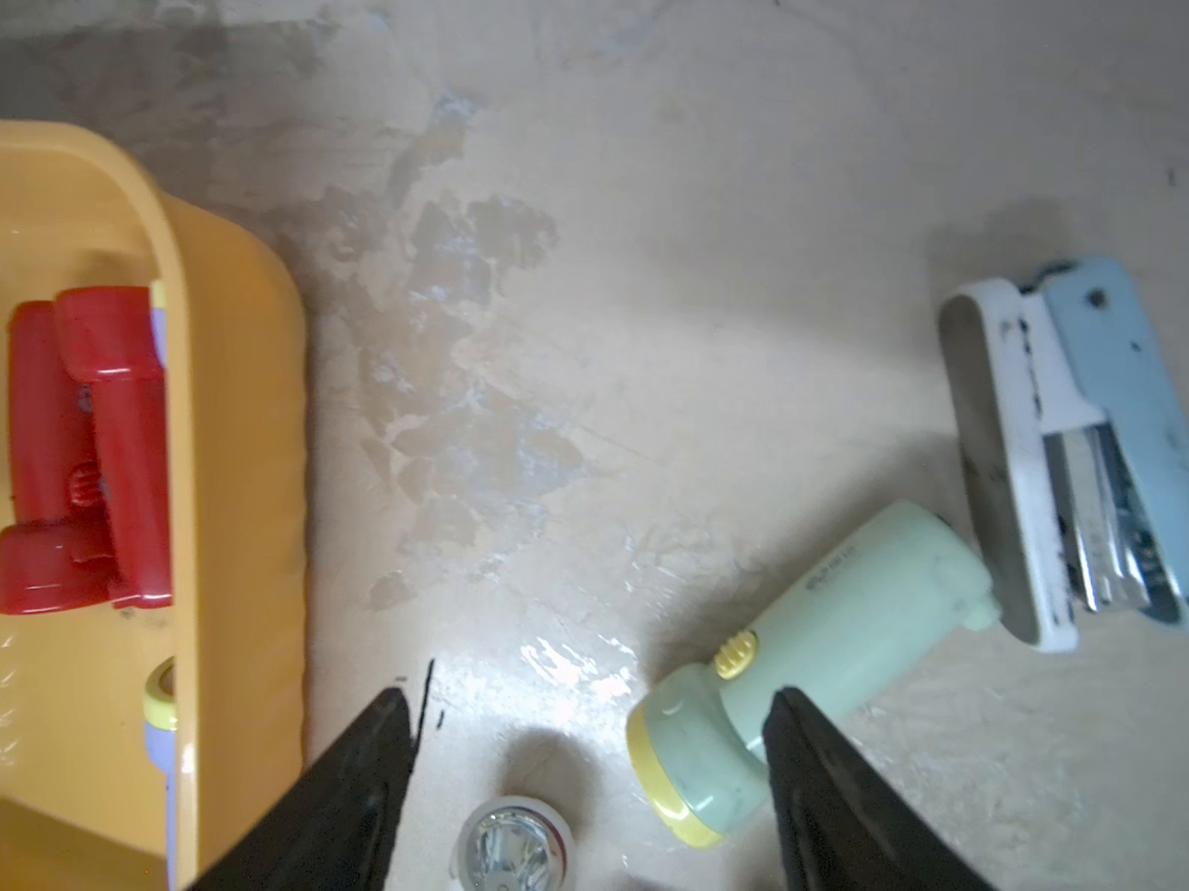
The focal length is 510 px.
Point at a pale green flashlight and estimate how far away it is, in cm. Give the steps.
Location: (836, 615)
Opposite edges: (647, 797), (966, 543)
Span in the image = sqrt((966 - 647)^2 + (797 - 543)^2) = 408 px
Physical span: about 12.1 cm
Depth = focal length * physical span / span in the image = 510 * 12.1 / 408 = 15.1 cm
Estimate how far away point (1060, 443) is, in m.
0.145
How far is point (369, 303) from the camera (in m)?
0.215
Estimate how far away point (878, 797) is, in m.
0.069
